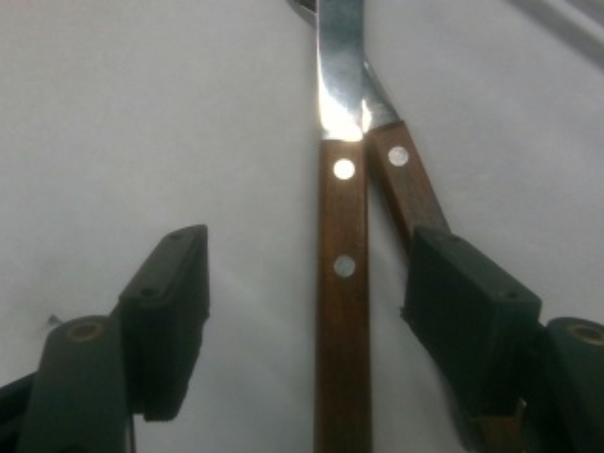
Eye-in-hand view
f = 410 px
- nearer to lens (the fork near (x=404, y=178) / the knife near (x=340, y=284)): the knife
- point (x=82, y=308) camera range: 5 in
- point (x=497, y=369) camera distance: 3 in
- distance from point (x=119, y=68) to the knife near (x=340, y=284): 4 in
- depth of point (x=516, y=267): 5 in
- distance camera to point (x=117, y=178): 5 in
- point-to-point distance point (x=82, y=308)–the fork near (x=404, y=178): 4 in
